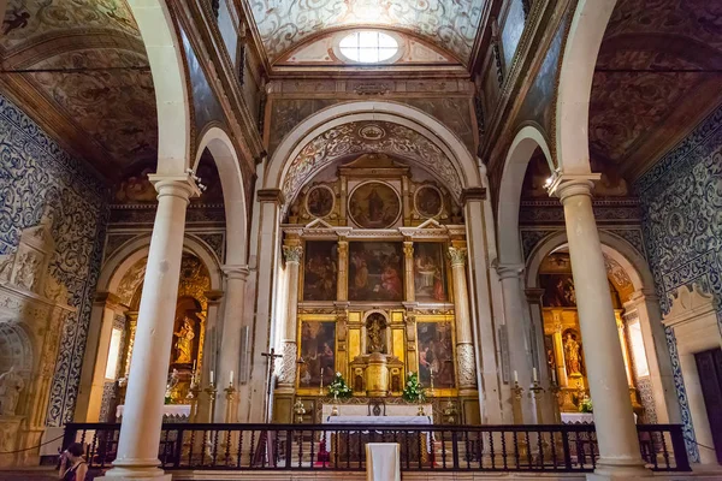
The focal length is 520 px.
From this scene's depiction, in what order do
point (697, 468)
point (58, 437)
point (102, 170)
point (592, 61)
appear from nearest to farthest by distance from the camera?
point (592, 61)
point (697, 468)
point (58, 437)
point (102, 170)

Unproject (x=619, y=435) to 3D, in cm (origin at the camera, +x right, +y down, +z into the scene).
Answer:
(288, 219, 581)

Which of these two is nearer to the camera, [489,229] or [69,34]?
[69,34]

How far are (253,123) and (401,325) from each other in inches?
242

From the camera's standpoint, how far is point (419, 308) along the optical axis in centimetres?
1334

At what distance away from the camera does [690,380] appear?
9664 mm

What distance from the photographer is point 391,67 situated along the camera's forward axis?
12578 mm

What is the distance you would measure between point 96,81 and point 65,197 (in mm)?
2434

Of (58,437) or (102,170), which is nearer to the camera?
(58,437)

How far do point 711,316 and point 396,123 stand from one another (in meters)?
7.48

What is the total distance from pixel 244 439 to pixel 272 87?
25.9ft

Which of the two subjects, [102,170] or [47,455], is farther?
[102,170]

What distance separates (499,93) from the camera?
9.90m

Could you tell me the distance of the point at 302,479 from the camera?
21.4 feet

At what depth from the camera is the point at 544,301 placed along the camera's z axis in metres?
15.1

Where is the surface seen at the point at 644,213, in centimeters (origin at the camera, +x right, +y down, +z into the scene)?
(622, -59, 1141)

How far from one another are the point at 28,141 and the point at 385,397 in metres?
8.82

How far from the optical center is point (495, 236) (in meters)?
11.1

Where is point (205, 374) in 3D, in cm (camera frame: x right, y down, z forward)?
(-316, 272, 1054)

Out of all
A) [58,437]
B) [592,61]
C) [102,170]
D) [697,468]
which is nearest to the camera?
[592,61]

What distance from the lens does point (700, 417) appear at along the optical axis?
934cm

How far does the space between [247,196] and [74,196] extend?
347 centimetres

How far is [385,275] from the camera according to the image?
1390 cm
